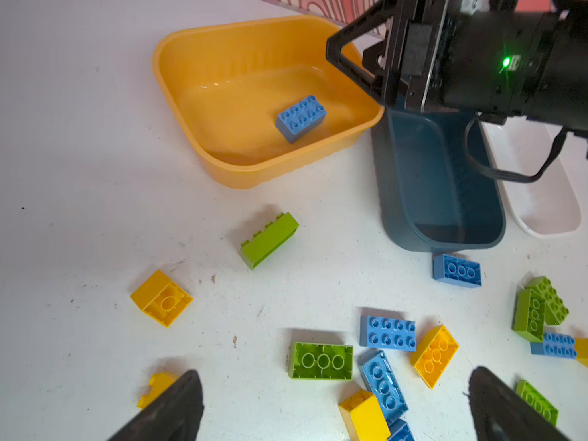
**Question:** With respect to the gripper's fingertips, which is farther: the yellow lego at [360, 409] or the blue lego at [456, 271]?
**Answer:** the blue lego

**Question:** What should the robot do to move the blue brick at [304, 115] to where the yellow lego at [360, 409] is? Give the distances along the camera's left/right, up/down and forward/back.
**Answer:** right: 6.4 centimetres, down: 30.7 centimetres, back: 9.0 centimetres

